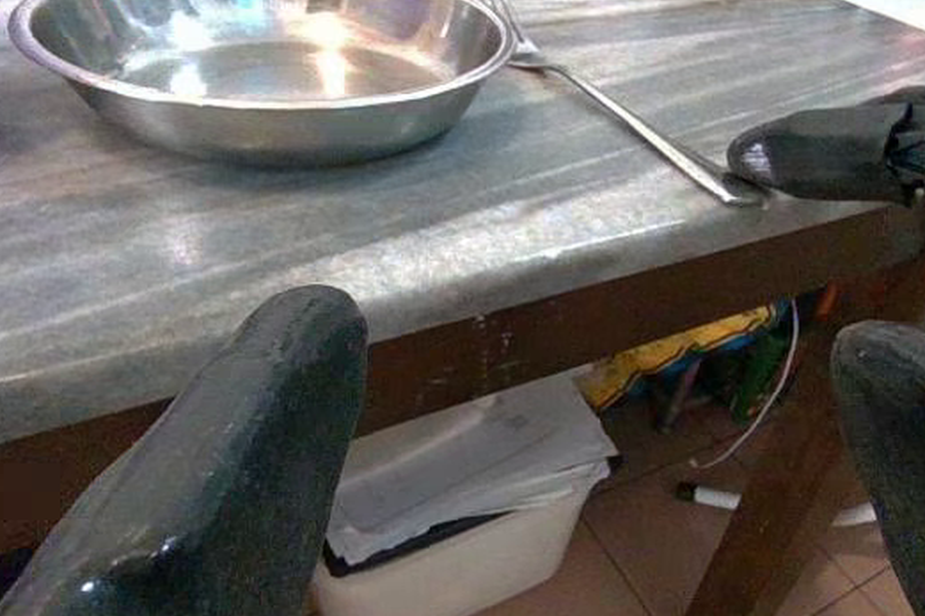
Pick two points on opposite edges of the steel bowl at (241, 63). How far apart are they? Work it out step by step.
Actual size: about 13.6 cm
Opposite edges: (38, 63), (503, 63)
Size in the image = 503 - 38 = 465 px
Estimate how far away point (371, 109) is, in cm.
20.3
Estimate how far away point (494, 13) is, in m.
0.286
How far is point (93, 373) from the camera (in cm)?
15.1
